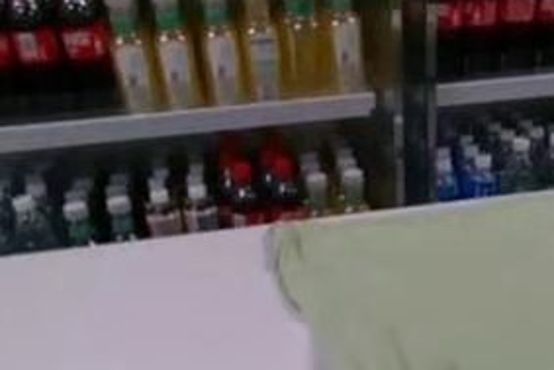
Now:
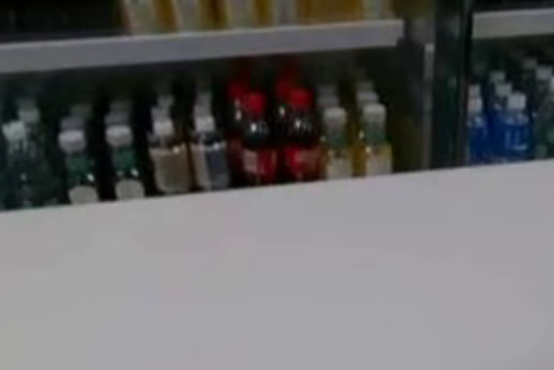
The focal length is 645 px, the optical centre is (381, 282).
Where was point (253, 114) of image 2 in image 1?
[241, 181]
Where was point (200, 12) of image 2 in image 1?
[192, 93]
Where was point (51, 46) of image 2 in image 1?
[58, 126]
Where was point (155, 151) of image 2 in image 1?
[151, 217]
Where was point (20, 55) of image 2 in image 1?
[30, 135]
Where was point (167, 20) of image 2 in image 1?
[162, 100]
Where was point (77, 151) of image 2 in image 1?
[80, 220]
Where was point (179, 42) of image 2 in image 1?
[173, 119]
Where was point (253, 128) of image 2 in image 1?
[241, 193]
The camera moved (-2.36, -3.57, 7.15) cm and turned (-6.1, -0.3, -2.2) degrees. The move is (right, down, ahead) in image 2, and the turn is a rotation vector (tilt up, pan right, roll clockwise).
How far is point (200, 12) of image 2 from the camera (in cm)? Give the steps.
In image 1: (192, 93)
Lens distortion: small
Corrected for the turn = (192, 93) rotated by (6.1, 0.3, 2.2) degrees = (197, 9)
Shift in x = 197 − 200 = -3 px, too small to triangulate
Depth by eye ≈ 90.1 cm
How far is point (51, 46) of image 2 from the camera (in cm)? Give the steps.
In image 1: (58, 126)
Lens distortion: small
Corrected for the turn = (58, 126) rotated by (6.1, 0.3, 2.2) degrees = (59, 39)
Shift in x = 59 − 51 = 8 px, too small to triangulate
Depth by eye ≈ 86.2 cm
